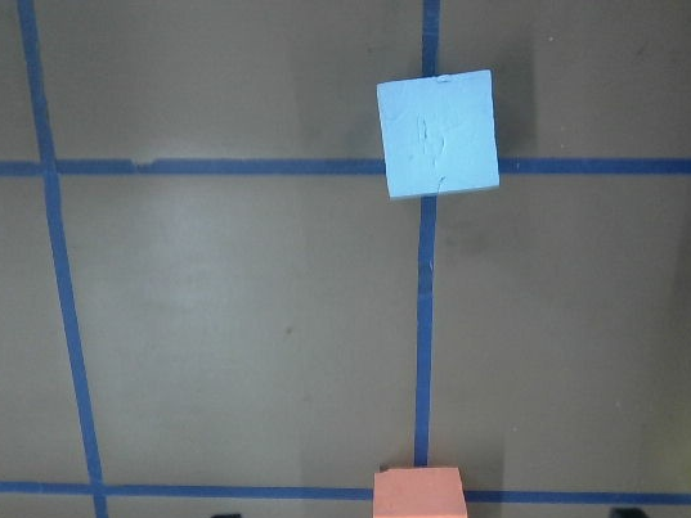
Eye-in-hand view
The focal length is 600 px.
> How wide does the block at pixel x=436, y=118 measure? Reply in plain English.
In reality, the block at pixel x=436, y=118 is 5.8 centimeters wide.
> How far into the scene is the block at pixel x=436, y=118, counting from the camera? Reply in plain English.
From the look of it, the block at pixel x=436, y=118 is 31.3 centimeters from the camera.
